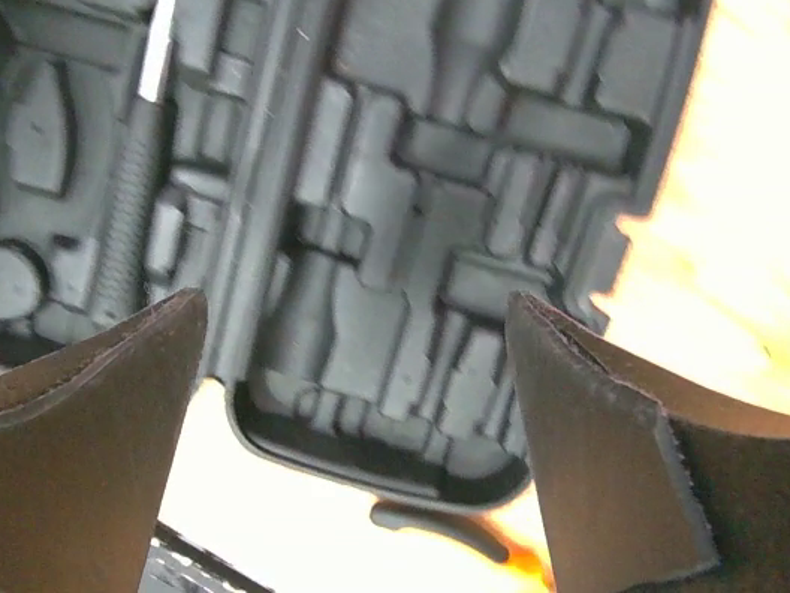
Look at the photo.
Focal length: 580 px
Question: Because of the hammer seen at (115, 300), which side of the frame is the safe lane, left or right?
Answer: right

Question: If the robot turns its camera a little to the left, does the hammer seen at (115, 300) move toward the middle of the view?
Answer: yes

